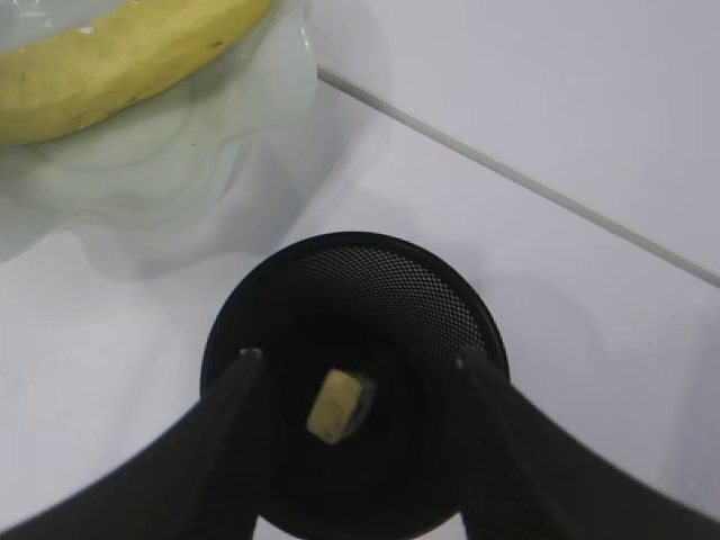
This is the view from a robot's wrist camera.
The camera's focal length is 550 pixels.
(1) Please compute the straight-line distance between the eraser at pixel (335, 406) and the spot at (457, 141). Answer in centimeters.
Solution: 16.0 cm
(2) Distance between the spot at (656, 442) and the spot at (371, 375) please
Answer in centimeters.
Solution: 13.4 cm
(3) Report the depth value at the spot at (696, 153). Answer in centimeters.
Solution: 31.1 cm
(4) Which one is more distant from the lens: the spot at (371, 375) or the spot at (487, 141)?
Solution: The spot at (487, 141)
